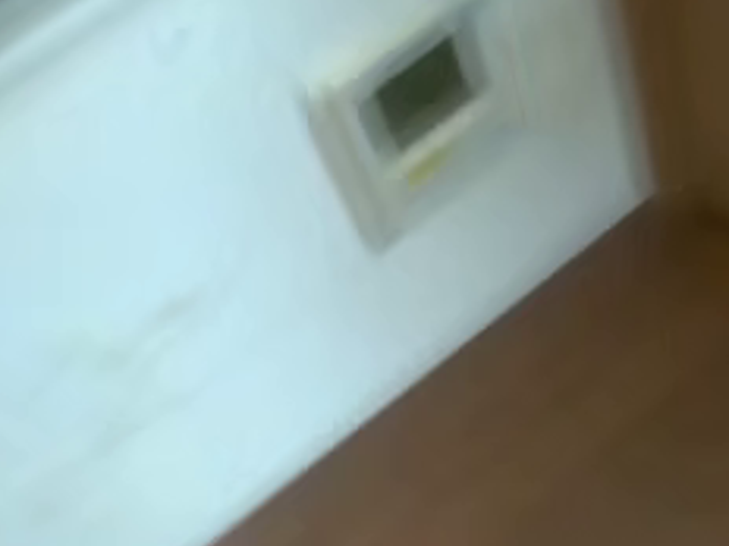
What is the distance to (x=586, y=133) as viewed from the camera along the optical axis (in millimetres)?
797

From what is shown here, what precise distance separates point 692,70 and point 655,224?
0.447ft

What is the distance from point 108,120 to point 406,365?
1.066 ft

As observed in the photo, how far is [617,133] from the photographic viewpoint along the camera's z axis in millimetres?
819

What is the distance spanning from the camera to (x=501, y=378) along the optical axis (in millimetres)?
752

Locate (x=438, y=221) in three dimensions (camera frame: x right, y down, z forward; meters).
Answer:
(0.052, -0.038, 0.750)

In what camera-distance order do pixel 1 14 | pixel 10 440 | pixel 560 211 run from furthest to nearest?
1. pixel 560 211
2. pixel 10 440
3. pixel 1 14

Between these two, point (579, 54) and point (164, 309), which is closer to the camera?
point (164, 309)

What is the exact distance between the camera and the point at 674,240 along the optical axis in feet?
2.606

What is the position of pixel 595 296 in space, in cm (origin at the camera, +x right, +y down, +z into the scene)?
(17.2, 1.8, 77.7)

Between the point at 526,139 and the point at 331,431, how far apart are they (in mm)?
262

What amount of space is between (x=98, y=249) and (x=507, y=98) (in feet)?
1.020

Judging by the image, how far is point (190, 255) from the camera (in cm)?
64.0

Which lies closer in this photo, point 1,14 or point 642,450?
point 1,14

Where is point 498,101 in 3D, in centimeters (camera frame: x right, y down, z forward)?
(9.2, -12.0, 72.3)

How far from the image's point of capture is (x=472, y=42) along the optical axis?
0.680 m

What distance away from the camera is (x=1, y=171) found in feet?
1.790

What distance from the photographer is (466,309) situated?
0.805 meters

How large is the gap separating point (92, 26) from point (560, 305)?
41.3cm

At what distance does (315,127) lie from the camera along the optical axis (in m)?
0.649

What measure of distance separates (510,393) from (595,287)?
0.113 meters

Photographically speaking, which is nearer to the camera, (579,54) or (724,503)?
(724,503)

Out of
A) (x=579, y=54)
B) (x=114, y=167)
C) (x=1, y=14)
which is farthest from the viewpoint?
(x=579, y=54)
